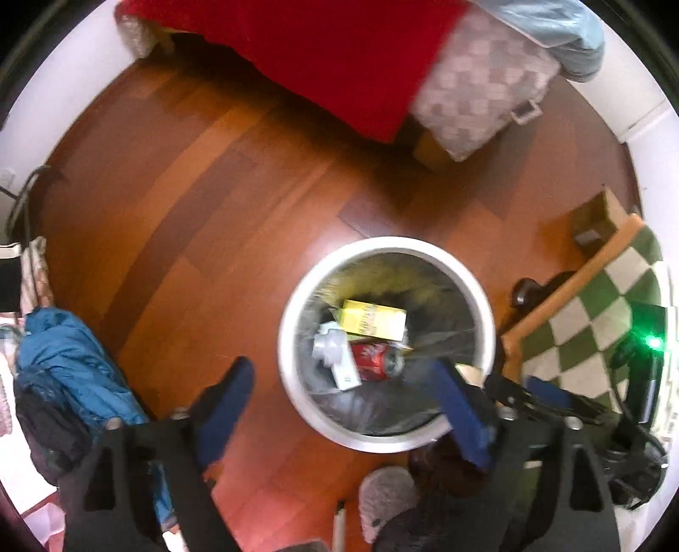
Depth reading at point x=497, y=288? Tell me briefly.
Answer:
58.3 centimetres or so.
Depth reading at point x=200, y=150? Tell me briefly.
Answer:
57.2 centimetres or so.
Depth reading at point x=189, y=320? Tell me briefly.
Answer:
51.2 centimetres or so.
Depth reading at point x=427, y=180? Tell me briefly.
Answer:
60.9 centimetres or so.
